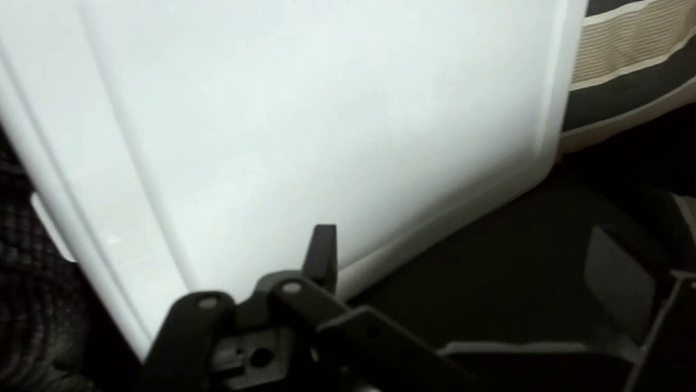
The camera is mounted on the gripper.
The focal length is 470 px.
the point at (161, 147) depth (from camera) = 0.327 meters
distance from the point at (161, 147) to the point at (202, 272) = 0.115 meters
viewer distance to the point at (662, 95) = 0.692 meters
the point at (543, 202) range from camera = 0.640 meters
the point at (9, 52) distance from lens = 0.255 meters
